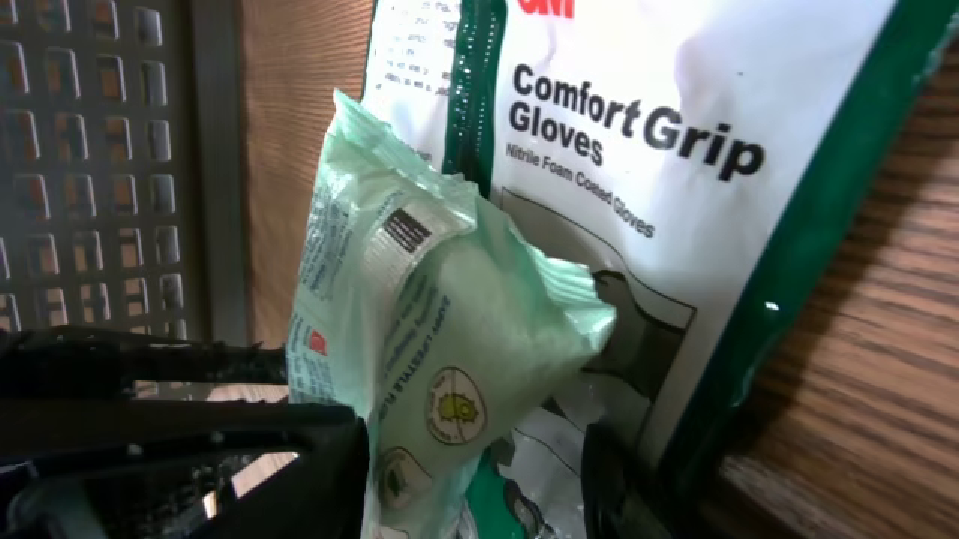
In the eye-in-hand camera, the up/down gap between the gripper's aim and the package at (667, 126) is 6.1 centimetres up.
Aligning the claw with the packet at (447, 322) in the gripper's own frame takes 0.4 centimetres to the left and 2.9 centimetres up.
Taken left-right from the claw, the package at (667, 126) is located 2.8 centimetres to the right.
